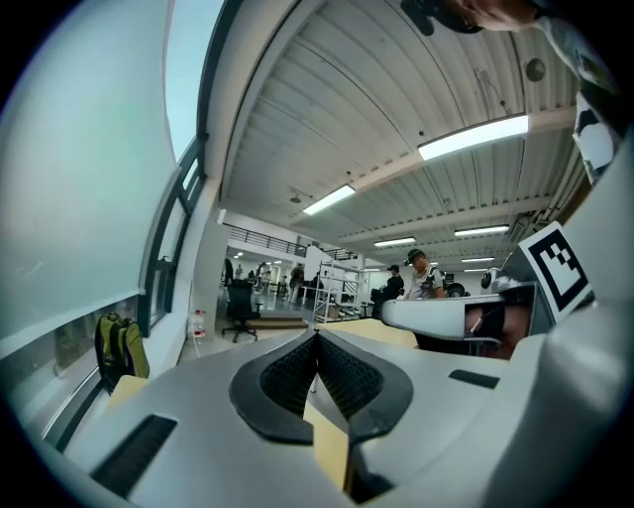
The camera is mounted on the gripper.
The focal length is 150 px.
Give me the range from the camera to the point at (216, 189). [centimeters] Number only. 205.9
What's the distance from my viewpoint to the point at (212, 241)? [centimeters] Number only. 200.2
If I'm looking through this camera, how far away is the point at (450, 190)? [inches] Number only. 73.3
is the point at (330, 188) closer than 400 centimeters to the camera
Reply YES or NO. YES.
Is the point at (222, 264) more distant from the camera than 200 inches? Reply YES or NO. NO.
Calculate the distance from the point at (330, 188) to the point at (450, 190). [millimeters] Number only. 2075
